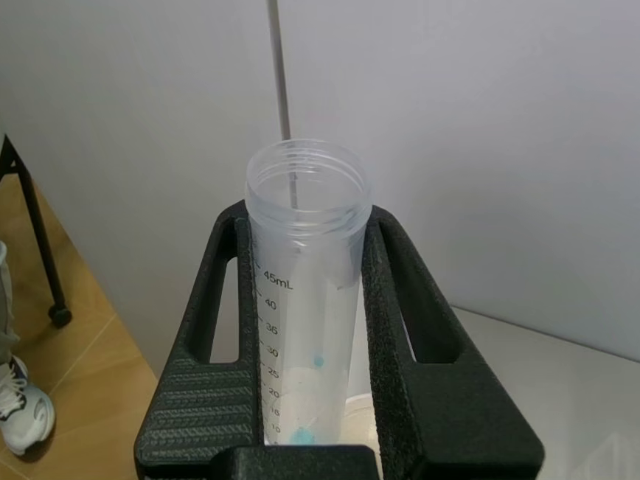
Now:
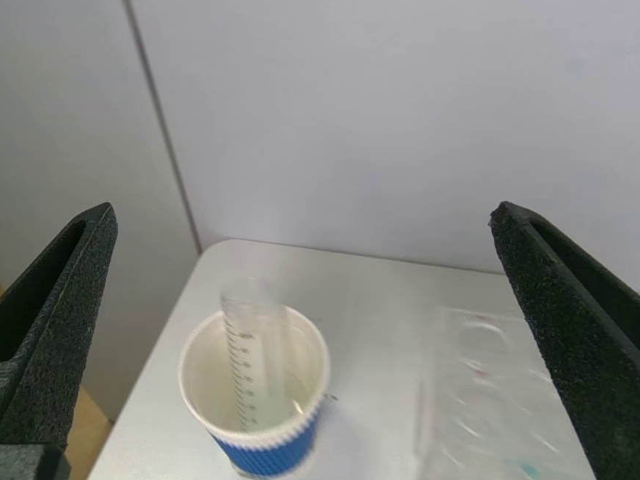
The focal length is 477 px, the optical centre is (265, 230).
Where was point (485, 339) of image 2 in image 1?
out of view
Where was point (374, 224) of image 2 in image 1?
[518, 287]
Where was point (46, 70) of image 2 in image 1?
[168, 74]
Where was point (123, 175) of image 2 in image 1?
[231, 189]
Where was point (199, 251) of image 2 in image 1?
hidden
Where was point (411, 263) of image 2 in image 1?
[554, 336]
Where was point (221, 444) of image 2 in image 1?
out of view
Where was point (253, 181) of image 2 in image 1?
hidden
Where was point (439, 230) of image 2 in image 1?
[604, 309]
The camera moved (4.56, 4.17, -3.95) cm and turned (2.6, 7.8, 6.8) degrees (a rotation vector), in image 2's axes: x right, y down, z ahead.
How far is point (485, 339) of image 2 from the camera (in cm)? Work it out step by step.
Same point in image 1: out of view, so can't triangulate
Depth ~ 33.4 cm
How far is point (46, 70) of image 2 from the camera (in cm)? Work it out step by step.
Same point in image 1: (168, 74)
Lens distortion: small
With the camera's turn undone = (168, 74) rotated by (-2.6, -7.8, -6.8) degrees = (83, 109)
Disparity in y = 109 - 70 = 39 px
Pixels from centre = 109 - 230 = -121 px
Depth = (focal length * move down - pixels from centre * move ahead) / disparity = (477 * 4.17 - (-121) * (-3.95)) / 39 = (1989.09 - 477.95) / 39 = 1511.14 / 39 = 38.7 cm
